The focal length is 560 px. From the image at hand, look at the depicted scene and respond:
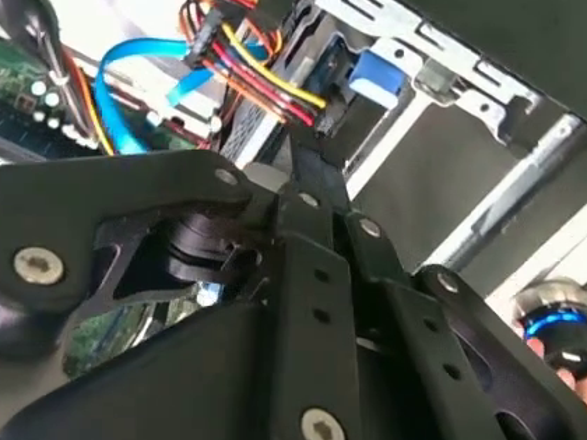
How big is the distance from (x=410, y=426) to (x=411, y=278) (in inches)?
1.80

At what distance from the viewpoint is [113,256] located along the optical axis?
0.312 feet

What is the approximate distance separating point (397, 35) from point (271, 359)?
120mm

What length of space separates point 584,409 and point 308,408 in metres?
0.06

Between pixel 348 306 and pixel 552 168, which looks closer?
pixel 348 306

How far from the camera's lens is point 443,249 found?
8.31 inches

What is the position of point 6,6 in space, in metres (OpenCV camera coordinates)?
(-0.109, -0.081, 0.201)

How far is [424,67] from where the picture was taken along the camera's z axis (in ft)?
0.61

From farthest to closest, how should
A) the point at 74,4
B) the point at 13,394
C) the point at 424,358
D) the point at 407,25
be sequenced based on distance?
the point at 74,4 > the point at 407,25 > the point at 424,358 > the point at 13,394

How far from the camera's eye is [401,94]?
0.19 metres

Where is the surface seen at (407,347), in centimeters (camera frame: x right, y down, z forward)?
(1.8, 2.0, 9.0)

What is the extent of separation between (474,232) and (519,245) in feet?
0.05

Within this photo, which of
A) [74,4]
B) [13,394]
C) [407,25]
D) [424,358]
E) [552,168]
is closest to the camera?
[13,394]

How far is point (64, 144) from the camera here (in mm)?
334

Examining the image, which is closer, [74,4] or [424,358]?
[424,358]

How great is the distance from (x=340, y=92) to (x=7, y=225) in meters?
0.14

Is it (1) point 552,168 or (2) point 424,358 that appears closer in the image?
(2) point 424,358

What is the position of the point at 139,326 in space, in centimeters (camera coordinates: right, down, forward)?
(-10.0, 6.8, 35.7)

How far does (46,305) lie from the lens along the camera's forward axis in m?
0.06

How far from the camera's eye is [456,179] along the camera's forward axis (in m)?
0.26

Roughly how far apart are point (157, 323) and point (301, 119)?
8.21 inches

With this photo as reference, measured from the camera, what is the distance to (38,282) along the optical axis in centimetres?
6.6

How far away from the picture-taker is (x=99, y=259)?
0.09m
